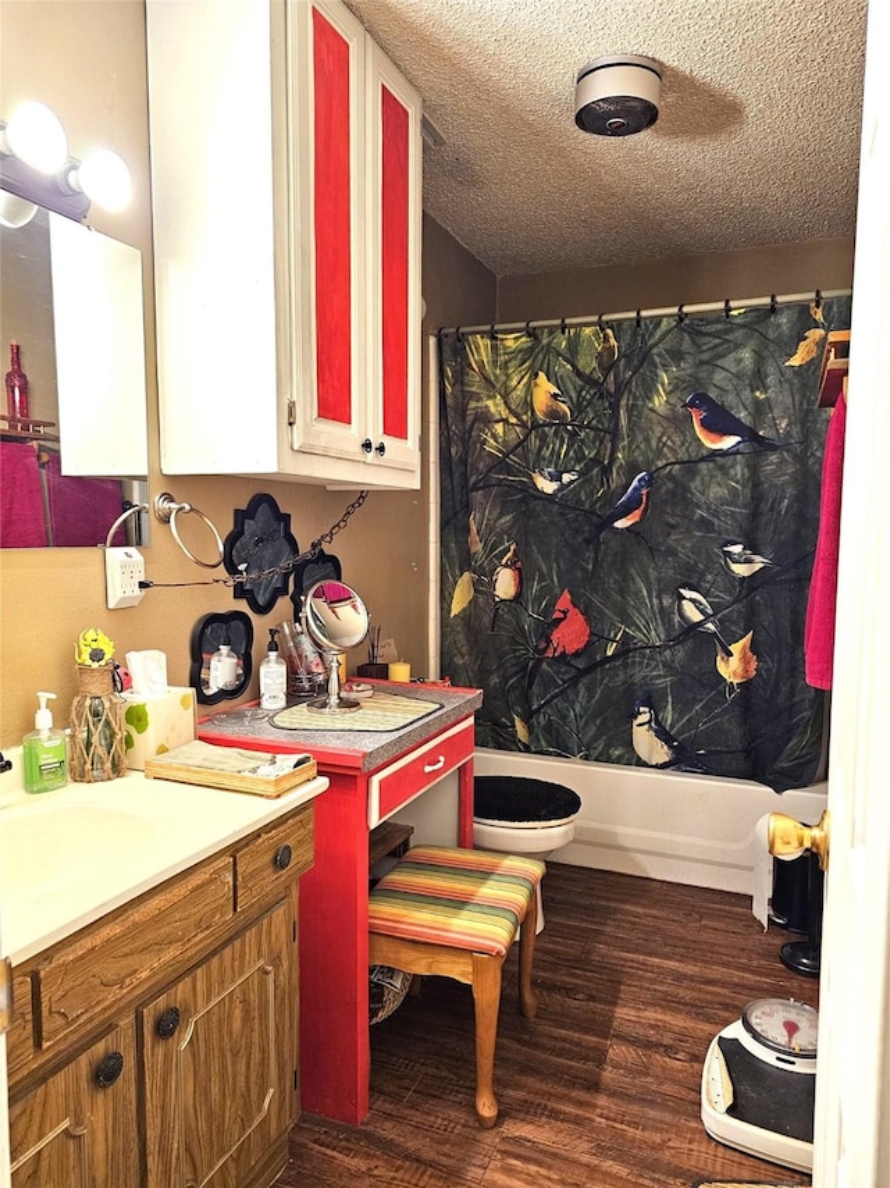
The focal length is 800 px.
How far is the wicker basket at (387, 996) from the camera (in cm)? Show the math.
Endpoints: (375, 966), (375, 1025)
Real span ≈ 15.1 cm
Apparent span = 1025 − 966 = 59 px
Depth = focal length × real span ÷ apparent span = 800 × 15.1 ÷ 59 = 204.7 cm
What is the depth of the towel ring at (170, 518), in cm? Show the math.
Endpoints: (162, 493), (219, 567)
Real span ≈ 21.7 cm
Apparent span = √((219 − 162)² + (567 − 493)²) = 93 px
Depth = focal length × real span ÷ apparent span = 800 × 21.7 ÷ 93 = 186.7 cm
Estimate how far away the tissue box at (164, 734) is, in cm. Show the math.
Endpoints: (130, 692), (130, 769)
Real span ≈ 15.8 cm
Apparent span = 769 − 692 = 77 px
Depth = focal length × real span ÷ apparent span = 800 × 15.8 ÷ 77 = 164.2 cm
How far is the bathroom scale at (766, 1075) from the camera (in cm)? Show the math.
Endpoints: (764, 998), (758, 1159)
Real span ≈ 36.1 cm
Apparent span = √((764 − 758)² + (1159 − 998)²) = 161 px
Depth = focal length × real span ÷ apparent span = 800 × 36.1 ÷ 161 = 179.4 cm
